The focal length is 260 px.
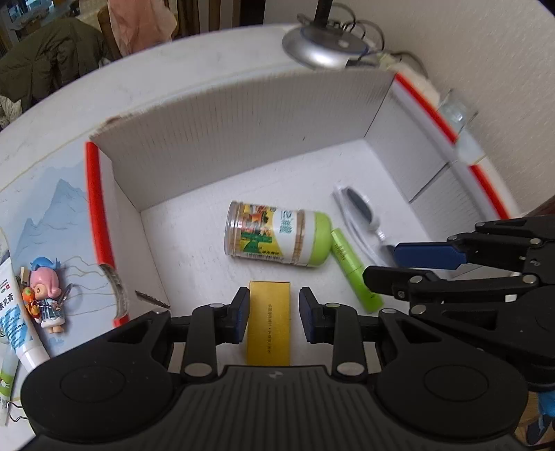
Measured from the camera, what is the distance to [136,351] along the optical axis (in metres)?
0.06

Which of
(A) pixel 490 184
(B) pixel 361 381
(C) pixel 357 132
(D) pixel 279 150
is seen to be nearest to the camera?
(B) pixel 361 381

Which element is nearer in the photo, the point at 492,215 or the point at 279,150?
the point at 492,215

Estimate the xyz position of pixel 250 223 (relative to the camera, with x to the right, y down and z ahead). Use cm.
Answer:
(-1.8, -0.6, 19.1)

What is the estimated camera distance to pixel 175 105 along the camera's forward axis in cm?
15.2

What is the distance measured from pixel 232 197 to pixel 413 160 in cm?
18.9

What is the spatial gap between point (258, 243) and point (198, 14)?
6.284 ft

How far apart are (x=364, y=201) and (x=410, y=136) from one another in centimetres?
9.0

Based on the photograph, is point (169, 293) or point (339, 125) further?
point (339, 125)

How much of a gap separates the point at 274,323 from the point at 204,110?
0.523ft

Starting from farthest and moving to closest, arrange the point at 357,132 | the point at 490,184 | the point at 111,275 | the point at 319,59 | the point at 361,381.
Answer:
the point at 319,59 → the point at 357,132 → the point at 490,184 → the point at 111,275 → the point at 361,381

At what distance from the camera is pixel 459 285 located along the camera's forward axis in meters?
0.10

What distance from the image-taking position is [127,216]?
0.585 feet

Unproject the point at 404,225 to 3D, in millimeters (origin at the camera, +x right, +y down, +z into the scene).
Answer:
(141, -6, 257)

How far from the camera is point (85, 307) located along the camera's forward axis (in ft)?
0.62

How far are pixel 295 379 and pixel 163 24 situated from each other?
3.522 feet

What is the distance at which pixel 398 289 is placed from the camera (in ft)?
0.46

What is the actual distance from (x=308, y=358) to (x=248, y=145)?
191 mm

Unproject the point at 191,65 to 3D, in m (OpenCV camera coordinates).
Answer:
(-0.131, -0.260, 0.331)

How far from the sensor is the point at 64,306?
18.5 cm

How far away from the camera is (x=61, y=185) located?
0.23 meters

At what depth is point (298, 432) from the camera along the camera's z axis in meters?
0.04
